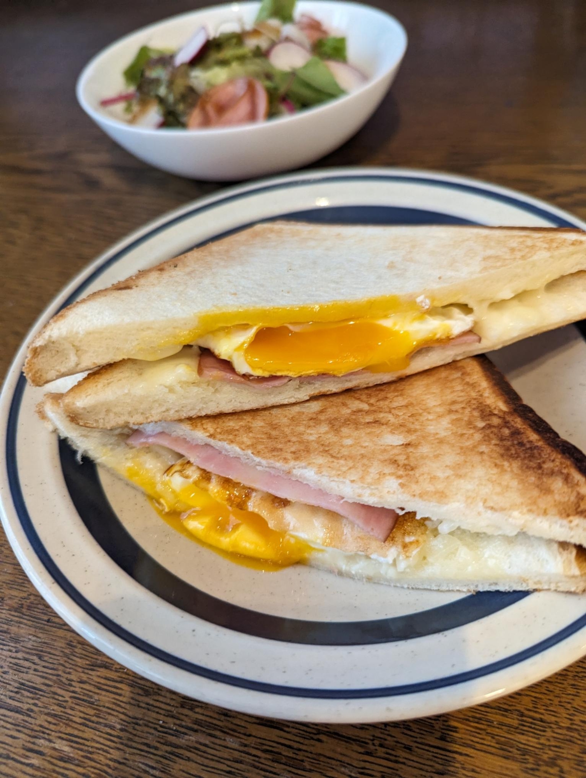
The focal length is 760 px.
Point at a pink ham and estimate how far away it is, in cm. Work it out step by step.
Pixel: (272, 483)
Edges: (134, 431), (393, 525)
Apparent span = √((393 - 134)² + (525 - 431)²) = 276 px
True span ≈ 7.9 cm
Distance = focal length × true span / apparent span = 760 × 7.9 / 276 = 21.8 cm
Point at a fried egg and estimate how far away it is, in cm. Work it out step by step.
Pixel: (334, 343)
Edges: (194, 343), (472, 324)
Apparent span = √((472 - 194)² + (343 - 324)²) = 279 px
True span ≈ 8.1 cm
Distance = focal length × true span / apparent span = 760 × 8.1 / 279 = 22.1 cm
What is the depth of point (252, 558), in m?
0.211
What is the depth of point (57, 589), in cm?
18.8
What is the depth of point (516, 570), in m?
0.186
